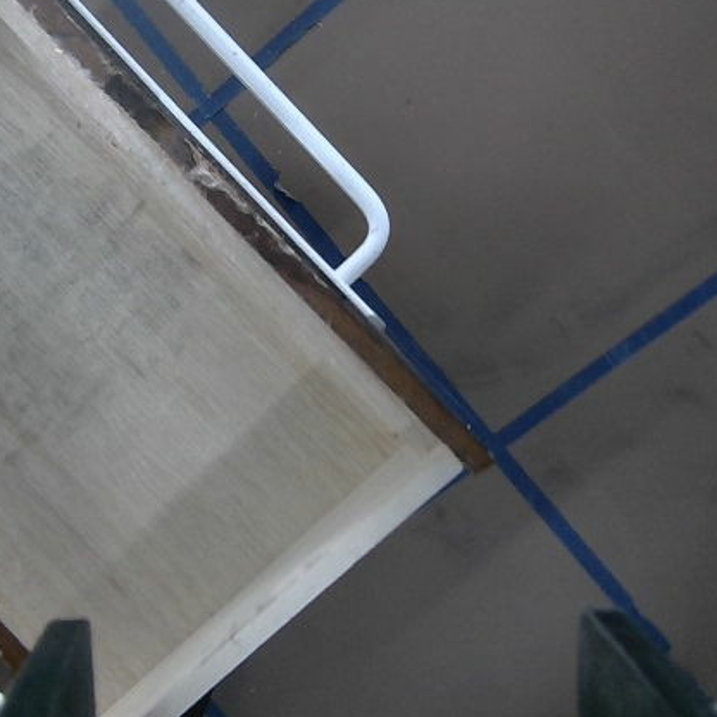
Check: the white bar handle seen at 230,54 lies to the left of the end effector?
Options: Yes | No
Yes
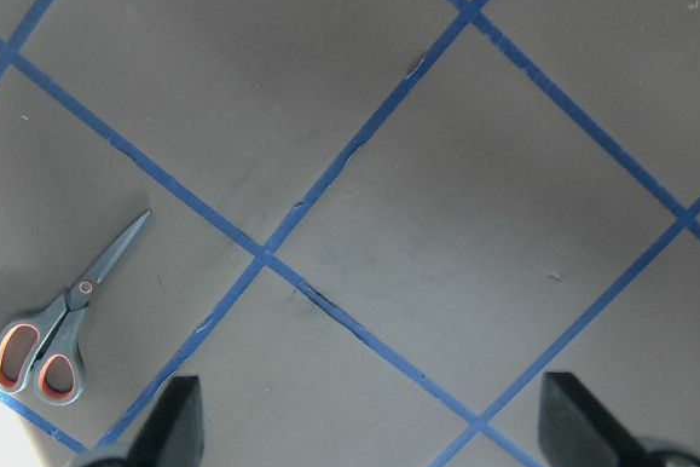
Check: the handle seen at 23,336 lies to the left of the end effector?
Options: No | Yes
Yes
